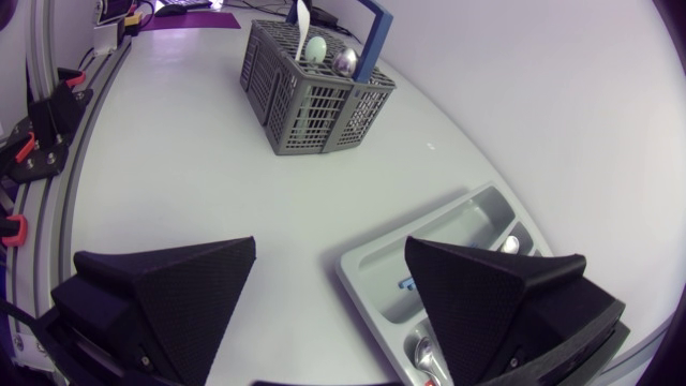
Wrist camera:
Between the metal spoon near column 343, row 62 and the organizer near column 471, row 219, the one more in the foreground is the metal spoon.
Going straight from the basket near column 311, row 102 to the organizer near column 471, row 219 covers 12.9 in.
The z-distance from the camera to the spot at pixel column 375, row 40 is 8.9 in.
Compared with the basket near column 311, row 102, the spot at pixel column 481, row 172 is farther from the lens by 10.9 in.
The vector from the metal spoon near column 343, row 62 to the pale green spoon near column 316, row 48 has a length of 1.5 in.
